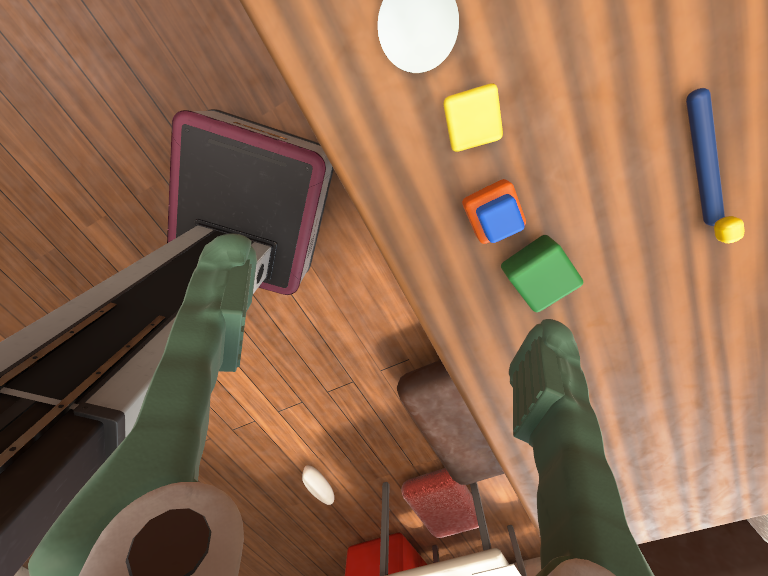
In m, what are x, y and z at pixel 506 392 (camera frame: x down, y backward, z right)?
(0.144, -0.495, 0.169)

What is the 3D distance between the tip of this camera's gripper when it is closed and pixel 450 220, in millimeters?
276

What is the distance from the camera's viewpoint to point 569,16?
30.8cm

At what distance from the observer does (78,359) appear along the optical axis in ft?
1.619

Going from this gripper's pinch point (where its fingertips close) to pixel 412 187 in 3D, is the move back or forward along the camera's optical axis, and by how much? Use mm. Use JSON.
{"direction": "forward", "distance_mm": 240}

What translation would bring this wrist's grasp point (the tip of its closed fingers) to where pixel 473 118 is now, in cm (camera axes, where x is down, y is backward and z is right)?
(-16.6, -19.9, 8.0)

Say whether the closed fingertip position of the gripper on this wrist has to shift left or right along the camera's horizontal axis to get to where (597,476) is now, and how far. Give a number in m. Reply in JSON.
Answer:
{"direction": "right", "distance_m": 0.045}

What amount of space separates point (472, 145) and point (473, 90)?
0.047 meters

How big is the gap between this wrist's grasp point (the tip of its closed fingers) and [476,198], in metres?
0.255

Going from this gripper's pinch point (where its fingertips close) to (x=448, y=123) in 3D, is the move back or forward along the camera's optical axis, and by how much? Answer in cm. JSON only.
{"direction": "forward", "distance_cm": 20.4}

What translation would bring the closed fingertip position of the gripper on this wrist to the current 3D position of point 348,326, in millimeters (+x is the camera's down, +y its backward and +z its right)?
(142, -1266, -141)

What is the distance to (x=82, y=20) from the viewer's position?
984mm

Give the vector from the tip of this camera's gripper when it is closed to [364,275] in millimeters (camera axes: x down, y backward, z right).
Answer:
(-54, -1167, -74)

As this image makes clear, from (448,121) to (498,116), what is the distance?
4.6 cm

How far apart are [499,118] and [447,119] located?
0.048 meters

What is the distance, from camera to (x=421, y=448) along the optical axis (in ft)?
5.554

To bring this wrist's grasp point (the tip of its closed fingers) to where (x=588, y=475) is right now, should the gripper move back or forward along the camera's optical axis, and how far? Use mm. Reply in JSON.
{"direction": "back", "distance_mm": 56}

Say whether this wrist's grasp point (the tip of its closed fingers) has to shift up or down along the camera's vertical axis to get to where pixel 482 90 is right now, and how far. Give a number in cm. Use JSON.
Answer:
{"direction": "up", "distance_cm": 18.6}

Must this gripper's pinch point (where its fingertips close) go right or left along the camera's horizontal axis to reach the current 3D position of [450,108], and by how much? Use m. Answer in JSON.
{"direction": "right", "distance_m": 0.058}

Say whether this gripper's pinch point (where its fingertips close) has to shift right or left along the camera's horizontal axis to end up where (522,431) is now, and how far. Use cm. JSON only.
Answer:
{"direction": "right", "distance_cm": 3.9}
